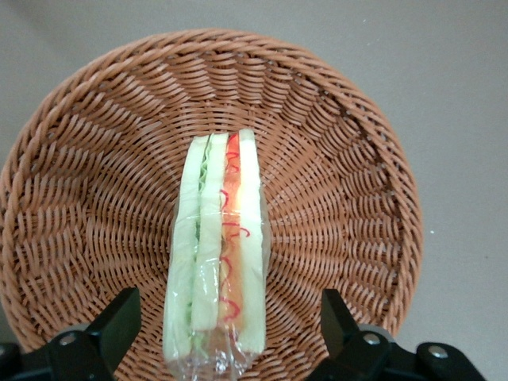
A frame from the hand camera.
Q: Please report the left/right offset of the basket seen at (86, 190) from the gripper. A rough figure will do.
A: 12 cm to the left
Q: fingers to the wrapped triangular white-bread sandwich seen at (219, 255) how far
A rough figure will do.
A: about 2 cm
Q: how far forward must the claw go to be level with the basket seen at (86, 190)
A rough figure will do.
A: about 9 cm
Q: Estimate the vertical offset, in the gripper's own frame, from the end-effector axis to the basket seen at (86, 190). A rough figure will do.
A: 4 cm up
